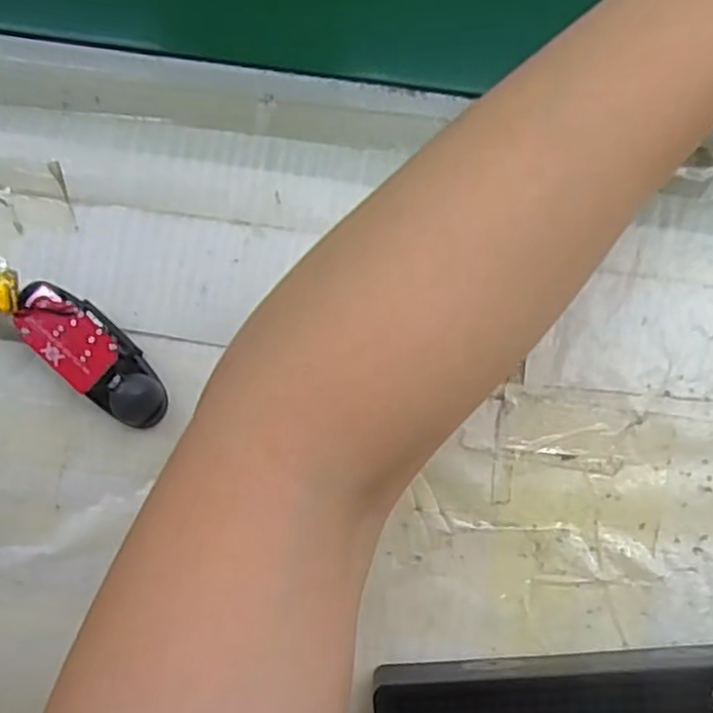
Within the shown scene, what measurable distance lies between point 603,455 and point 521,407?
3.2 centimetres

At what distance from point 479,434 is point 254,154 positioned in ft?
0.414

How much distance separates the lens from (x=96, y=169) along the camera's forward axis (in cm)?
27.8

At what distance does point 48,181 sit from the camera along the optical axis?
276mm

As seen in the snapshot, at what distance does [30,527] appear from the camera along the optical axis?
255mm

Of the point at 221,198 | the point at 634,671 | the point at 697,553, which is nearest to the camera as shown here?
the point at 634,671

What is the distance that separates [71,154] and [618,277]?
199 mm

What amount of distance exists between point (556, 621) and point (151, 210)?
204 millimetres

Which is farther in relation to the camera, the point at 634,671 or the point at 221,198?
the point at 221,198

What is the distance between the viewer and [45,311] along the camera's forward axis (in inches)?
9.67

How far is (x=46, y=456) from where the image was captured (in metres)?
0.258

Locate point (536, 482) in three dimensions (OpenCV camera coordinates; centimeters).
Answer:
(6.2, 4.5, 24.4)

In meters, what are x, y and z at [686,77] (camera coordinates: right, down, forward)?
(0.079, -0.064, 0.191)

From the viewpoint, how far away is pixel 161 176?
27.4cm

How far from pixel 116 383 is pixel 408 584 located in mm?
121

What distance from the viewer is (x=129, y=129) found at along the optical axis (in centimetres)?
27.8

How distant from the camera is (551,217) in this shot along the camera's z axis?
0.174 metres

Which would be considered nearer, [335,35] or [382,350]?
[382,350]

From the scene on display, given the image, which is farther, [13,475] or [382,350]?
[13,475]

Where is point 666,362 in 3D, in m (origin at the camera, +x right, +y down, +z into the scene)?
(0.105, 0.004, 0.249)

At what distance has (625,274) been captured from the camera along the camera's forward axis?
0.256m

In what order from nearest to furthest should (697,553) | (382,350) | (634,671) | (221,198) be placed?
(382,350) → (634,671) → (697,553) → (221,198)

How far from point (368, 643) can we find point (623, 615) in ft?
0.286
